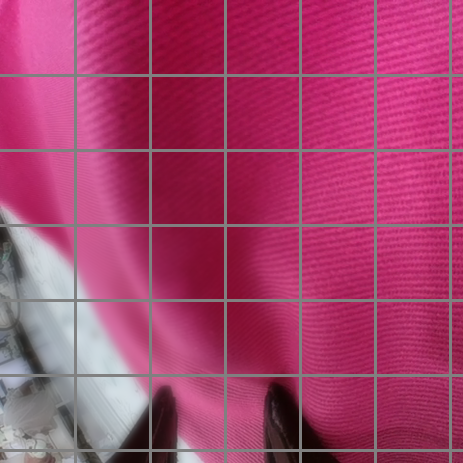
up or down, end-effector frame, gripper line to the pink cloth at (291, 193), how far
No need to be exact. 7 centimeters up
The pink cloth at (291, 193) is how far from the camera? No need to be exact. approx. 7 centimeters
